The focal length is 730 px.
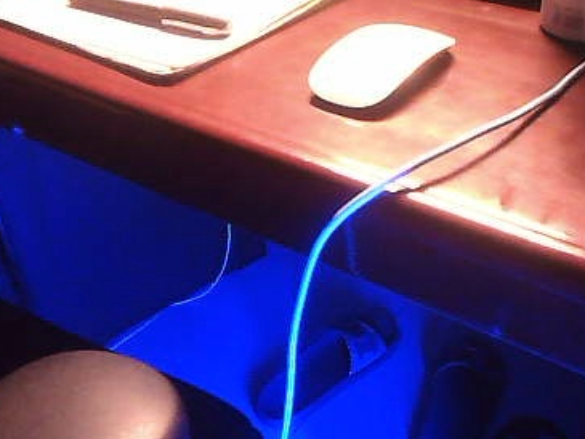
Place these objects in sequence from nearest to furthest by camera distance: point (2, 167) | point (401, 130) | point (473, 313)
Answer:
point (473, 313) < point (401, 130) < point (2, 167)

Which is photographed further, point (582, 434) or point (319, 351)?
point (319, 351)

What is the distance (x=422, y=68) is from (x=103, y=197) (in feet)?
2.643

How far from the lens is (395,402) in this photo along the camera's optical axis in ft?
3.962

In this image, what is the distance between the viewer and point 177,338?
4.331ft

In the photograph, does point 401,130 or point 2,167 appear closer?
point 401,130

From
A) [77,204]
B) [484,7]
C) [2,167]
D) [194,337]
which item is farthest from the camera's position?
[194,337]

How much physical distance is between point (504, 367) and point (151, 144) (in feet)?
3.009

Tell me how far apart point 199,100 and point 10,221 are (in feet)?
2.349

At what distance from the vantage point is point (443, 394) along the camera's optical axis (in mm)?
1161

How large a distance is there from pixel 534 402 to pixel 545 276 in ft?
2.973

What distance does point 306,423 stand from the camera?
3.913 ft

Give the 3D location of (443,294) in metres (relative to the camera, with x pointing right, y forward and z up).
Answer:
(0.075, 0.360, -0.038)

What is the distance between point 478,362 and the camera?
1202mm

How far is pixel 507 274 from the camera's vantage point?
0.326 metres

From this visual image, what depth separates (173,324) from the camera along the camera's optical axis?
4.428 feet

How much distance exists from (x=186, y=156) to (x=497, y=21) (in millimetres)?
251

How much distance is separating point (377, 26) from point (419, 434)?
811mm

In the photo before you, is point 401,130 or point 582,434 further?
point 582,434

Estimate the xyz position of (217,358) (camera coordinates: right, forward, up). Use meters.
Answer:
(-0.127, 1.277, -0.237)

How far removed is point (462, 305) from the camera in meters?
0.354

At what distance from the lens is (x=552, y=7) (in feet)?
1.567

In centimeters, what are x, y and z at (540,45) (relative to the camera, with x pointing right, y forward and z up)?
(16.8, 47.6, 11.8)
